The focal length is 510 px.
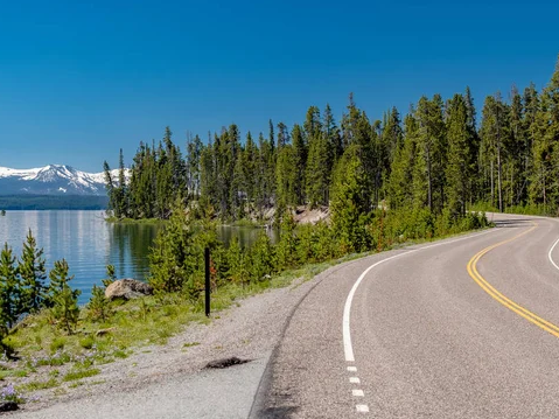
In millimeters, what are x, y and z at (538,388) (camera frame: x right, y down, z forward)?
(3435, 2369, 6609)

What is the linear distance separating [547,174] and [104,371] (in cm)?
7622

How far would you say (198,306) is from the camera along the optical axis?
16.7m

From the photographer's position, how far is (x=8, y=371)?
12.4 metres

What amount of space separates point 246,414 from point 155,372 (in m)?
3.29

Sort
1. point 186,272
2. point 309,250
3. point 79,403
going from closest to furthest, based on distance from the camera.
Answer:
point 79,403 < point 186,272 < point 309,250

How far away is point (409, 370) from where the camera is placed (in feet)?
24.3

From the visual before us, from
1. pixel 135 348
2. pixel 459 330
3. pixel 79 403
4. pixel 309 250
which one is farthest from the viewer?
pixel 309 250

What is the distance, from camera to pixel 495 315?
11.6m

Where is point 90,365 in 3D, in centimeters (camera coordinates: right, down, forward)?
(-407, 337, 1108)

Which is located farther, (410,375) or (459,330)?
(459,330)

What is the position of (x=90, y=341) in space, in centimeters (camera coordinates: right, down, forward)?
(-524, 366, 1426)

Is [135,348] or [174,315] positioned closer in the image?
[135,348]

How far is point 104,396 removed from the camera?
7171 millimetres

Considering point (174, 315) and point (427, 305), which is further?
point (174, 315)

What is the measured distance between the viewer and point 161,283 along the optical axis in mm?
32367

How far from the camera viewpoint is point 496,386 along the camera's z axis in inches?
263

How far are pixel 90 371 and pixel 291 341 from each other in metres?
3.92

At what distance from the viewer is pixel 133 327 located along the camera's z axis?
1583cm

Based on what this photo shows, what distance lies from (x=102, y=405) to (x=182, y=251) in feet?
93.3

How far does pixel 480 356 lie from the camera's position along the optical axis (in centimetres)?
816

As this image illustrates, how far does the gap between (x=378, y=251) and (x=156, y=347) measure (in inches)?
870

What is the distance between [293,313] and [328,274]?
318 inches
